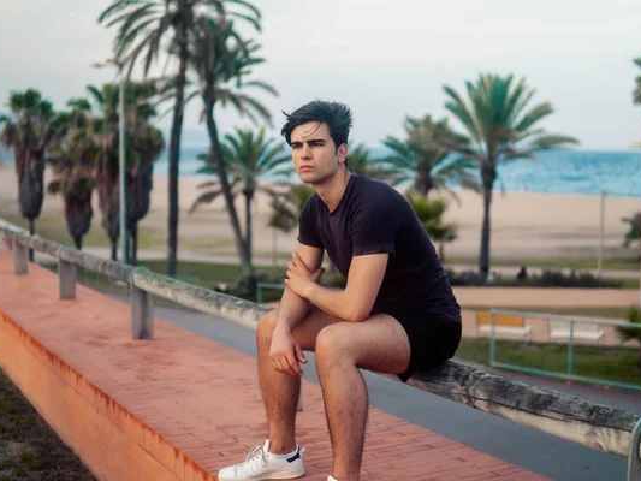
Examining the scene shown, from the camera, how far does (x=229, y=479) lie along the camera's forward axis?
10.7 ft

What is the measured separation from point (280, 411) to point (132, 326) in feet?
10.1

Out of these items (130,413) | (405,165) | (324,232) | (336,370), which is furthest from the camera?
(405,165)

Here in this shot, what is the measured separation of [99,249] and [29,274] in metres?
56.7

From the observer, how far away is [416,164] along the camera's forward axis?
42746 mm

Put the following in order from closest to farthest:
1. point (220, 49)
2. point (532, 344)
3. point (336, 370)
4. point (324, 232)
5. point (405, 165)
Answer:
point (336, 370)
point (324, 232)
point (532, 344)
point (220, 49)
point (405, 165)

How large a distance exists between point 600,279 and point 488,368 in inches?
898

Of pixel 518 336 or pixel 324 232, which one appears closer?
pixel 324 232

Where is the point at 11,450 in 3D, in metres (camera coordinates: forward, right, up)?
(5.30, -1.91, -1.30)

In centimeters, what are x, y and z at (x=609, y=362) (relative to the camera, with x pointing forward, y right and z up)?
(1727, 574, -243)

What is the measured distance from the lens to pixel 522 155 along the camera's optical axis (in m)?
37.2

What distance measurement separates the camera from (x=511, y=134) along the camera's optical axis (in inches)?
1448

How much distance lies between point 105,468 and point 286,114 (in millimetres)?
2381

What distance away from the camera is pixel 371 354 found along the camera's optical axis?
2962 millimetres

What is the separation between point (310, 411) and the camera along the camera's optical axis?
440 cm

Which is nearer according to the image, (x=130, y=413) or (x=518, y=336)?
(x=130, y=413)

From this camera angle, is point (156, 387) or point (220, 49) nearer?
point (156, 387)

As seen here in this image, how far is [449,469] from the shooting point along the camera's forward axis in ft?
11.3

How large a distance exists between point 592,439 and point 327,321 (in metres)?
1.21

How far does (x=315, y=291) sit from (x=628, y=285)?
126 feet

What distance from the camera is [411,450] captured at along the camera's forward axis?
12.2 ft

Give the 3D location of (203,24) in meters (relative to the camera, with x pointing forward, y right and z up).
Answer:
(30.78, -4.17, 7.71)

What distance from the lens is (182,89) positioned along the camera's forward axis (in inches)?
1299
